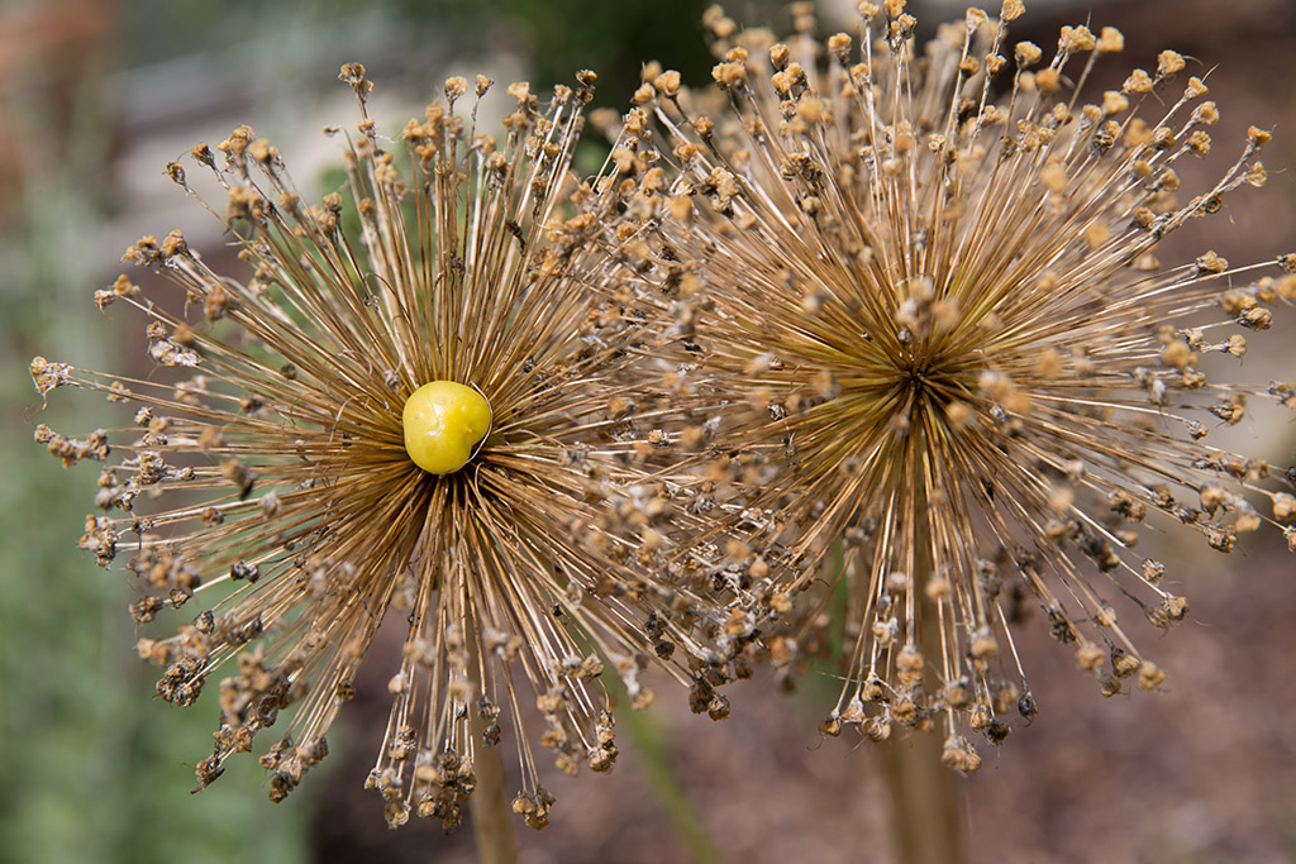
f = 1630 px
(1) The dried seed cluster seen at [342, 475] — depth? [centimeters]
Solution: 26 cm.
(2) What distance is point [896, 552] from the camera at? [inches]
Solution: 10 in.
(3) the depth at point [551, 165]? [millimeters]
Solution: 270 mm.
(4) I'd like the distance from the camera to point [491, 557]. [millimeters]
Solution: 267 mm.
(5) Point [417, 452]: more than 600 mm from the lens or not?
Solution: No.
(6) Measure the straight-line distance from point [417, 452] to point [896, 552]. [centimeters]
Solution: 8 cm.
